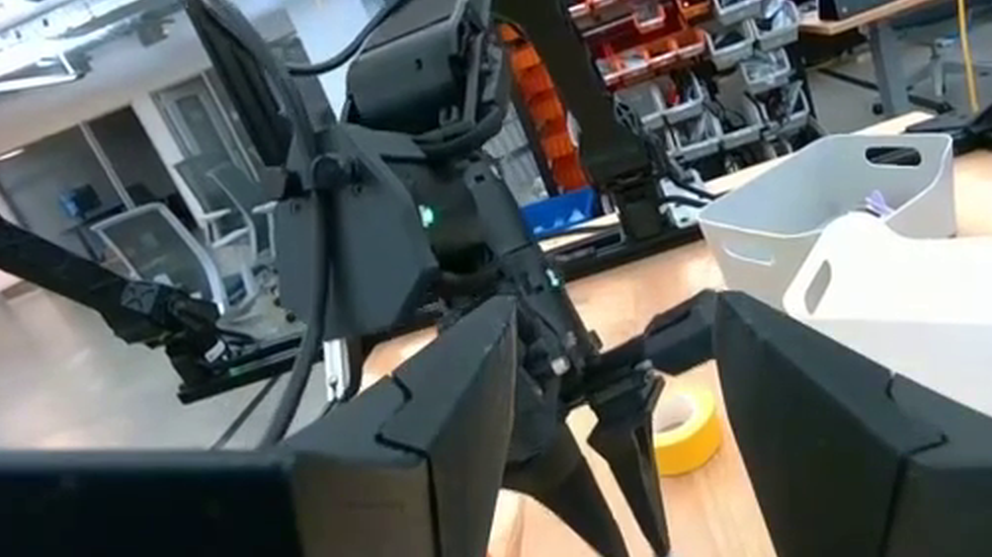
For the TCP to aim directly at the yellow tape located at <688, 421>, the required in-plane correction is 7.7 centimetres to the right and 21.6 centimetres down.
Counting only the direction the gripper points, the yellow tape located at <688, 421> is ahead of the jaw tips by 23.9 centimetres.
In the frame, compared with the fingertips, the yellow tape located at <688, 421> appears lower.
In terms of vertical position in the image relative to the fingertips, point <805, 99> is further up.
